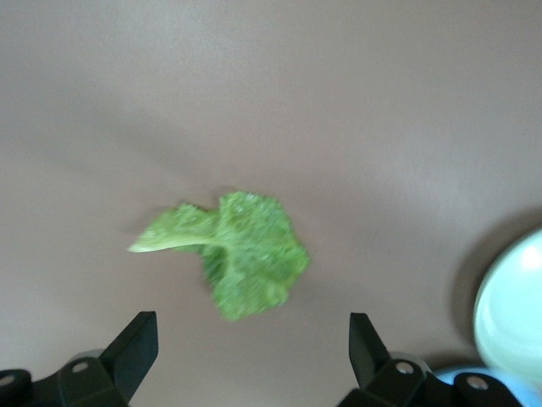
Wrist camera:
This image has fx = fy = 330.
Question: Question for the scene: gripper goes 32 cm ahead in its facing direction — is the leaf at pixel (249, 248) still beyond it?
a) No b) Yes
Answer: a) No

